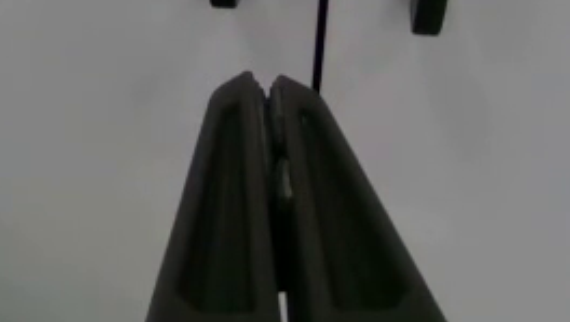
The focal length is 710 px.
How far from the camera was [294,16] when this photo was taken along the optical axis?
272 mm

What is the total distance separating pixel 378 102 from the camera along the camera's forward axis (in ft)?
0.968

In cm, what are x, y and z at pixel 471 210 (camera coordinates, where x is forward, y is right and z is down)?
(33.0, 8.3, 2.2)

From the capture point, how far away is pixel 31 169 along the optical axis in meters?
0.358

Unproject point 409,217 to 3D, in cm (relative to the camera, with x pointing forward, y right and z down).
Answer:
(33.9, 5.7, 2.6)

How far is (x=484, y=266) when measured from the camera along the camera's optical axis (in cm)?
35.6

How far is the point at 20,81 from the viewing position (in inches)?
12.36

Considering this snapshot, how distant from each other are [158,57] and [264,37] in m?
0.048

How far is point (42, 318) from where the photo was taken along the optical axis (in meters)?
0.464

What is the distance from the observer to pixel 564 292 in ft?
1.181

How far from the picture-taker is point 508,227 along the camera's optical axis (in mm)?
334

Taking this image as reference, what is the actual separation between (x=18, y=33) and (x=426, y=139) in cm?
18.2

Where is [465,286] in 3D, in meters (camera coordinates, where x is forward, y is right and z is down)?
(0.369, 0.090, 0.062)

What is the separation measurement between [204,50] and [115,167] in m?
0.092

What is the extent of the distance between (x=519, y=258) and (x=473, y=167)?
2.52 inches

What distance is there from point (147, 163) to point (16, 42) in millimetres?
86

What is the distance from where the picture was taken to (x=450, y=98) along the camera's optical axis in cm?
28.7

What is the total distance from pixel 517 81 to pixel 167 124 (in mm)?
151
